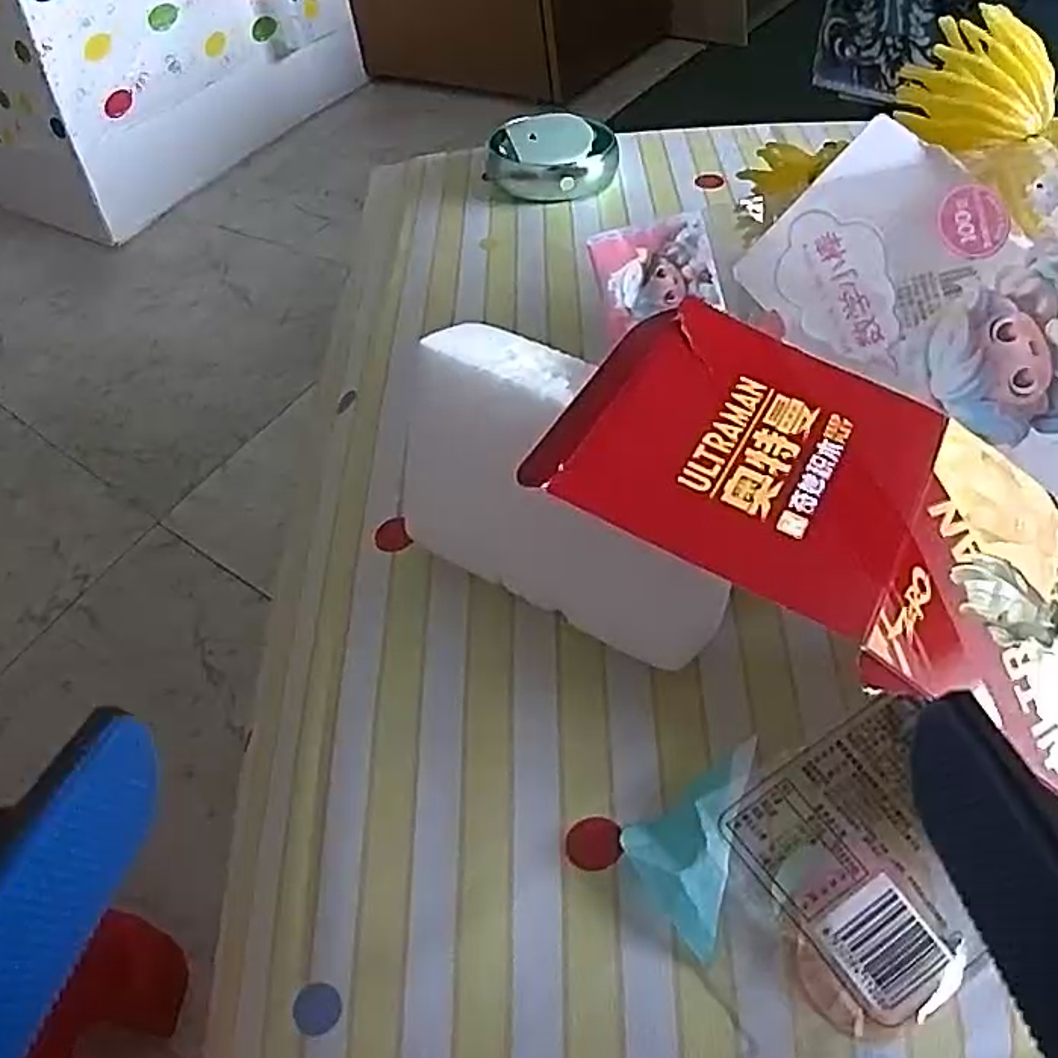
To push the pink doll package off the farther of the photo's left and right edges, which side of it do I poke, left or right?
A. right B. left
A. right
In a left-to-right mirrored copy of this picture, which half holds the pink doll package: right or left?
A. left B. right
A. left
